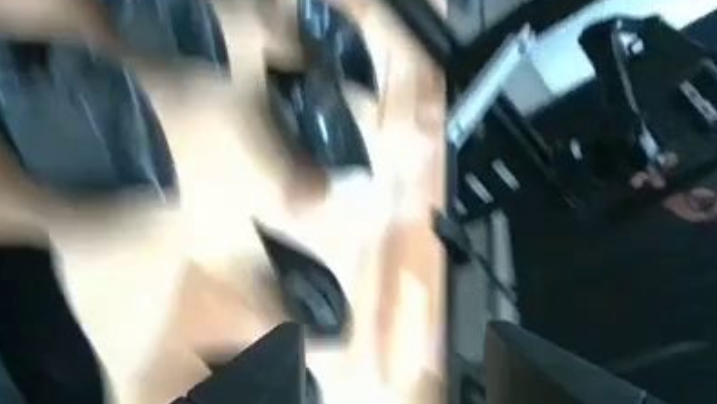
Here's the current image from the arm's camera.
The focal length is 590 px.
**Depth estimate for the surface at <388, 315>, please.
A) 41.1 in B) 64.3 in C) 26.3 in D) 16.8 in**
D)

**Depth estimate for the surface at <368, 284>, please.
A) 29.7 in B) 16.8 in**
B)

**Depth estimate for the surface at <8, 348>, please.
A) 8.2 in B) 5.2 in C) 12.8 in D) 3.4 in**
A)

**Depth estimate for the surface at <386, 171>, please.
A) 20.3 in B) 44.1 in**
A)

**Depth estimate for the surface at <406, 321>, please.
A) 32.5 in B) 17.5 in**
B)

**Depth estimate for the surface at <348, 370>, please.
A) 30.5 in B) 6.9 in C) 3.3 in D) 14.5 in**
D)

